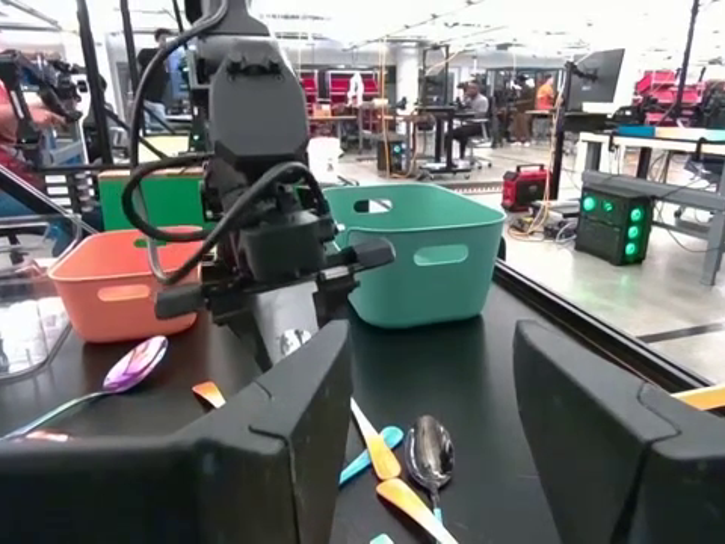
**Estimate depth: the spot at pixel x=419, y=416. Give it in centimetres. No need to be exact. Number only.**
39

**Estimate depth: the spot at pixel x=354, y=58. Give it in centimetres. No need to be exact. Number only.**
475

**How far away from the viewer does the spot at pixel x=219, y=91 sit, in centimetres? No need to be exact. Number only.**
29

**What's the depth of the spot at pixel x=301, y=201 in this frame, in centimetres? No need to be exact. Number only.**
33

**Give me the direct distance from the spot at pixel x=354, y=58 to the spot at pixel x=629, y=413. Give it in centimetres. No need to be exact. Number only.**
513

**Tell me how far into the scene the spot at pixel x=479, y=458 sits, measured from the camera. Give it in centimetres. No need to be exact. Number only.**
34

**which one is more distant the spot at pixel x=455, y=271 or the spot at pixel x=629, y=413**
spot at pixel x=455, y=271

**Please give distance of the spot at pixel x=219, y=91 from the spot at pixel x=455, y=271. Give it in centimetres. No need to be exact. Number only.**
32

